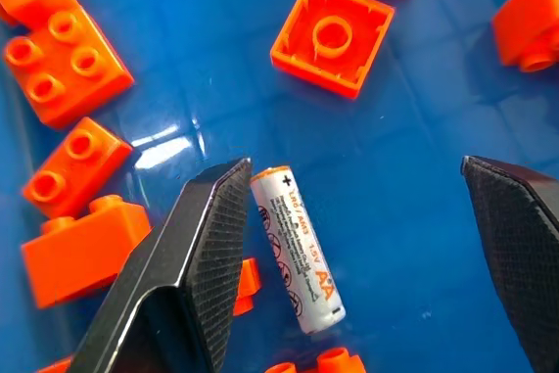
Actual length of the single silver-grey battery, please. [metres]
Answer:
0.049 meters
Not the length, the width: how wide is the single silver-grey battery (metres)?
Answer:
0.014 meters
